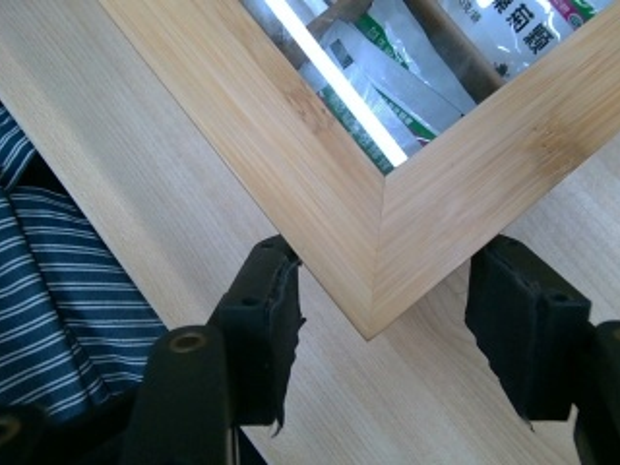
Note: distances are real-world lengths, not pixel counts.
Operator: Distance of the spot at (121, 165) relative to the spot at (558, 26)?
Robot: My estimate is 19.8 centimeters.
Operator: Estimate how far from the lens the spot at (192, 264) is.
Robot: Maybe 21.2 centimeters.
Operator: From the camera's point of view, which is nearer: the spot at (558, 26) or the spot at (229, 62)?
Robot: The spot at (229, 62) is closest.
Operator: Along the viewing direction, how far away is the spot at (88, 390)?
Robot: 22.3 centimeters.
